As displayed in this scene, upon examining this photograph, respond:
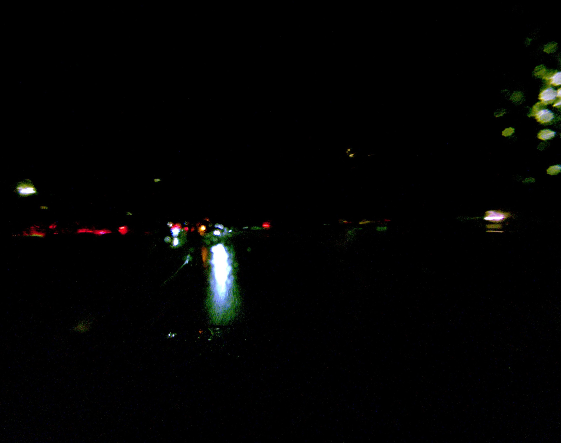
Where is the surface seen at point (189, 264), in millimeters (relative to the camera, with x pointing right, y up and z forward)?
(-3905, -1713, 8342)

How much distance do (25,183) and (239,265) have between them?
736cm

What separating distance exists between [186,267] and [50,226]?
4.50 metres

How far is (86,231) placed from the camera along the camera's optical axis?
8081mm

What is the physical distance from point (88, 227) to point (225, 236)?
884 centimetres

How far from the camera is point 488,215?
27732 millimetres

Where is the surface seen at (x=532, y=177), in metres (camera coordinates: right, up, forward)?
(44.64, 8.23, 35.03)

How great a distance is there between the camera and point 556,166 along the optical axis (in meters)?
32.6

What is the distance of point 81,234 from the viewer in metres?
8.39

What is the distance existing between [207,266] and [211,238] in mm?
8530

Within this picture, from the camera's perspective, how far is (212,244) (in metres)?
15.2

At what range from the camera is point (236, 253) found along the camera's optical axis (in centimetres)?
1059

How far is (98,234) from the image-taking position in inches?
349

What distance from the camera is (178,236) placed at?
26908 mm

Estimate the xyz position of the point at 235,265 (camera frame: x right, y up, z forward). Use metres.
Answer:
(-1.79, -1.61, 7.62)

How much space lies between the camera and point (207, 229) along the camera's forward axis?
1625cm

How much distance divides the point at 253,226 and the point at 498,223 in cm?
3296
